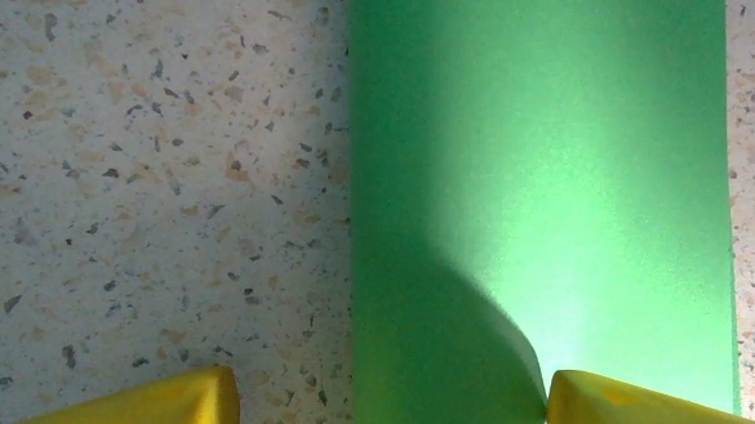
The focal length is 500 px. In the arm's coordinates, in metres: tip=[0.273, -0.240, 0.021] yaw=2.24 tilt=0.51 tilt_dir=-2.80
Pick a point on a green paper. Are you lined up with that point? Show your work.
Green paper: pixel (537, 52)
Going straight down, the gripper lands at: (391, 396)
Offset right in the image ≈ 0.029 m
Offset up in the image ≈ 0.065 m
Image right, in the arm's axes = (cos(yaw), sin(yaw)) = (cos(2.24), sin(2.24)) = (-0.620, 0.784)
Image up, in the arm's axes = (-sin(yaw), cos(yaw)) = (-0.784, -0.620)
Move = offset right * image right + offset up * image up = 0.029 * (-0.620, 0.784) + 0.065 * (-0.784, -0.620) = (-0.069, -0.018) m
Target = tip + move = (0.273, -0.240) + (-0.069, -0.018) = (0.204, -0.258) m
Distance to move = sqrt((-0.069)^2 + (-0.018)^2) = 0.071 m
Lined up (within 0.02 m)? 0.071 >= 0.02, so no
